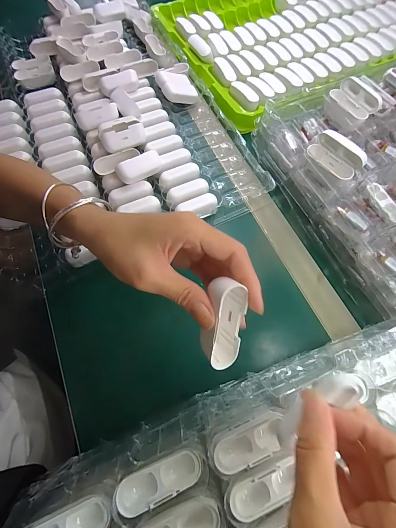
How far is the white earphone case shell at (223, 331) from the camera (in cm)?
20.2
